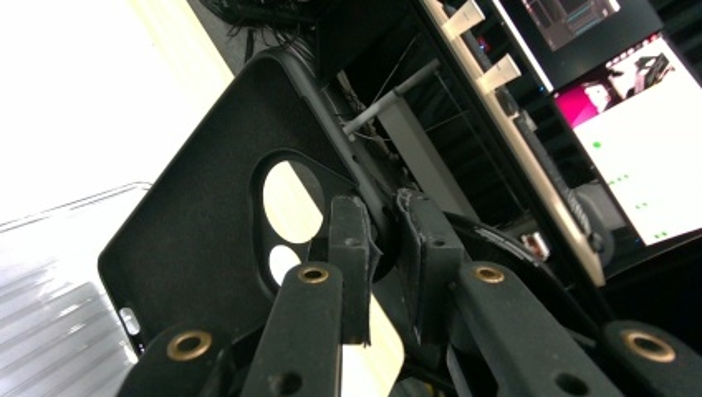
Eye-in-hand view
Query: Compute the depth of the spot at (659, 93) in camera coordinates. [centimeters] Format: JSON
Result: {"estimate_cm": 112.9}
Query: Guess how far the spot at (620, 129) is from the lens. [centimeters] Format: JSON
Result: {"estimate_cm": 119.4}
Query: Determine whether the spot at (431, 333) is positioned farther from the camera than the lit monitor at (636, 166). Format: JSON
Result: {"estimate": false}
Query: Give me the depth of the spot at (338, 53). [centimeters] Format: JSON
Result: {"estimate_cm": 162.7}
Query: Checking: how far is the lit monitor at (636, 166) from the spot at (620, 129), in centimeters? Format: JSON
Result: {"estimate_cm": 13.2}
Query: Looking at this photo, what's the depth of the spot at (277, 222), in centimeters? Format: JSON
Result: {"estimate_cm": 34.7}
Query: How far off is the spot at (606, 303) from whoever took this picture, in centimeters? Format: JSON
Result: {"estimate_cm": 90.0}
